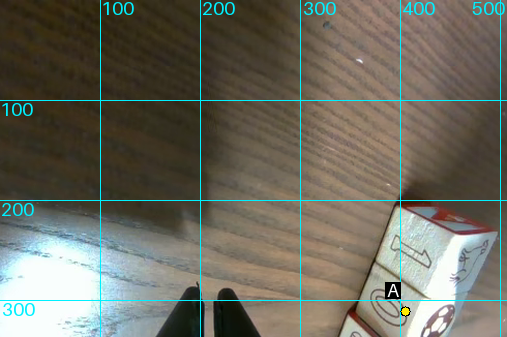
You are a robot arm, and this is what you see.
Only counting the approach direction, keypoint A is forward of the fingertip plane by 37 mm.
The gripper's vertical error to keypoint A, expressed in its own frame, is 41 mm down.
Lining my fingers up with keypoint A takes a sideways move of 87 mm to the right.
